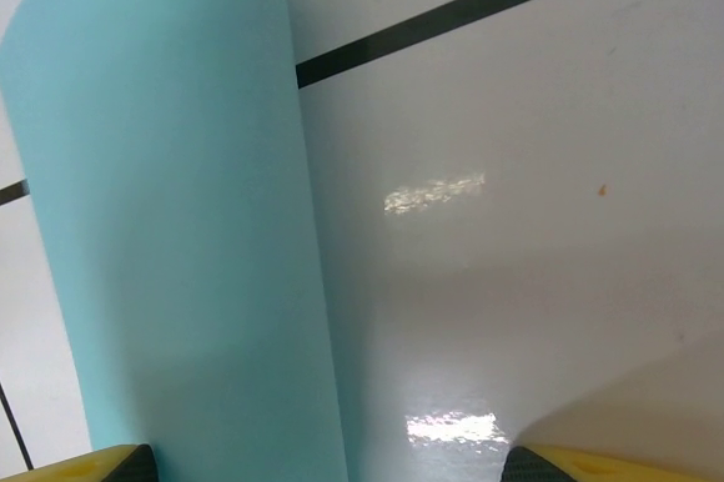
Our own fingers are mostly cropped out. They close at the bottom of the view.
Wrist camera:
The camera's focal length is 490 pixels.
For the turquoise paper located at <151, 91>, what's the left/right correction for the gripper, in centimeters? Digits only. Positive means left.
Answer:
3.2
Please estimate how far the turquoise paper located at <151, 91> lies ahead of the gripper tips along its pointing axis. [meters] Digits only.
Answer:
0.024
